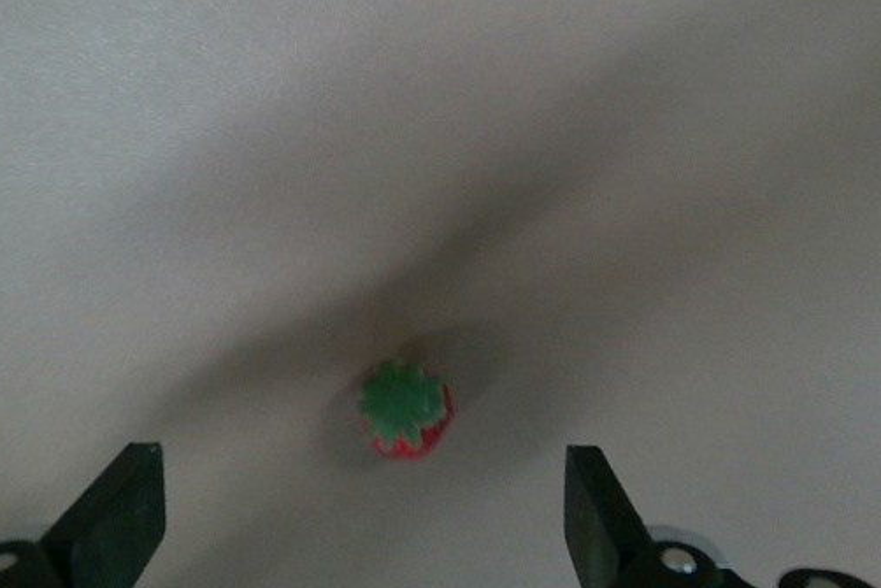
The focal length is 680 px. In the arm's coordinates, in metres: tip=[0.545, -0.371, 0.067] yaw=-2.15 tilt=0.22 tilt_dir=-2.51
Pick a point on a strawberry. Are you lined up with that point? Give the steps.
Strawberry: pixel (406, 401)
Spot straight below the gripper: (336, 351)
Error right in the picture ≈ 0.019 m
Error up in the picture ≈ -0.011 m
Picture right, in the arm's axes = (cos(yaw), sin(yaw)) = (cos(-2.15), sin(-2.15)) = (-0.547, -0.837)
Picture up, in the arm's axes = (-sin(yaw), cos(yaw)) = (0.837, -0.547)
Move = error right · picture right + error up · picture up = 0.019 · (-0.547, -0.837) + (-0.011) · (0.837, -0.547) = (-0.020, -0.010) m
New position = tip + move = (0.545, -0.371) + (-0.020, -0.010) = (0.525, -0.381) m
Distance to move = √((-0.020)² + (-0.010)²) = 0.022 m
Lined up (within 0.02 m)? 0.022 ≥ 0.02, so no
